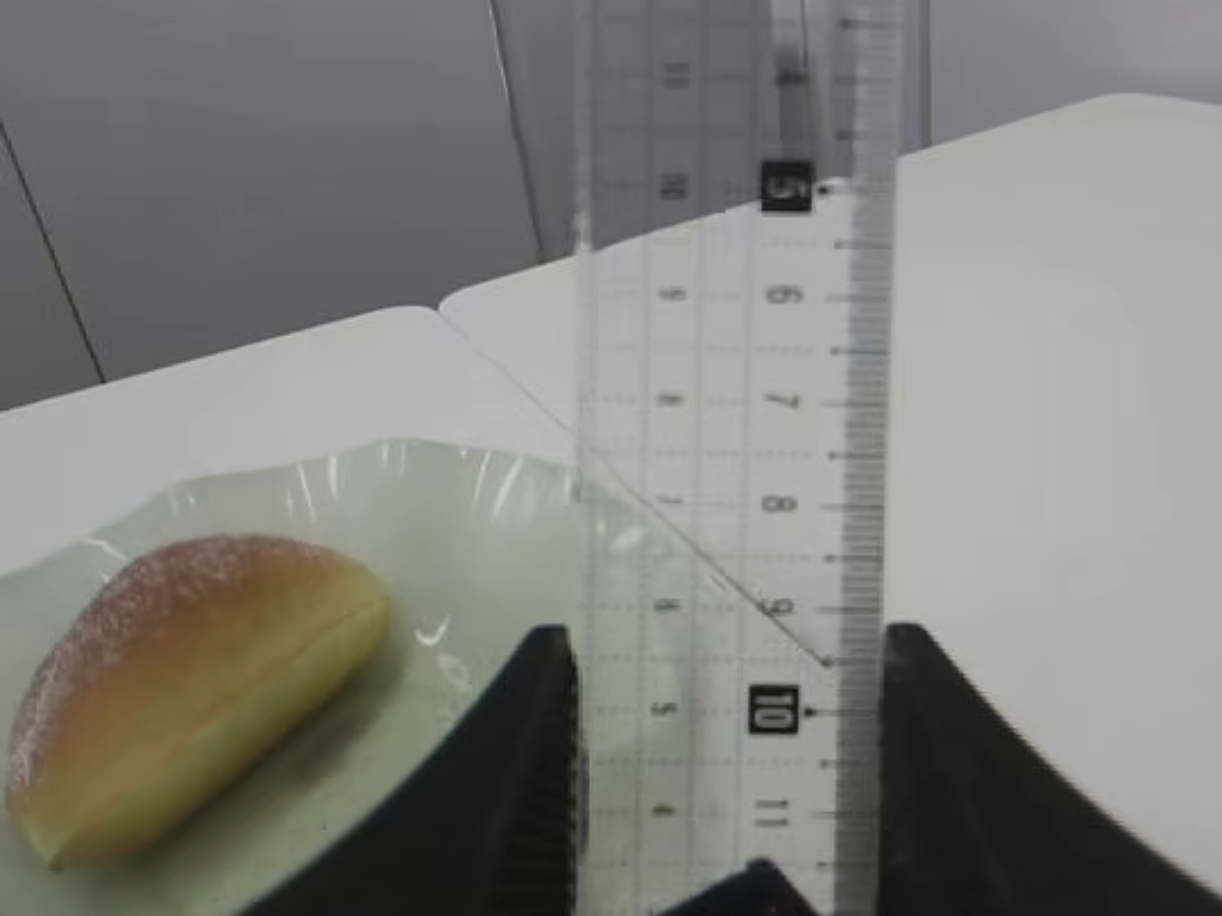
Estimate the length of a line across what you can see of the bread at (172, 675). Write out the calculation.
Actual size ≈ 6.4 cm
Opposite edges: (99, 591), (252, 767)
Size in pixels = √((252 − 99)² + (767 − 591)²) = 233 px
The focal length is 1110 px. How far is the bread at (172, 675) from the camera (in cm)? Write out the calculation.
Depth = focal length × actual size ÷ size in pixels = 1110 × 6.4 ÷ 233 = 30.5 cm
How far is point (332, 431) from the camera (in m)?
0.541
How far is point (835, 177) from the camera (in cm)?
10.7
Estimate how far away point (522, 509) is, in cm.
37.2
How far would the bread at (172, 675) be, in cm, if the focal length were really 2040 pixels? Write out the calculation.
Depth = focal length × actual size ÷ size in pixels = 2040 × 6.4 ÷ 233 = 56.0 cm
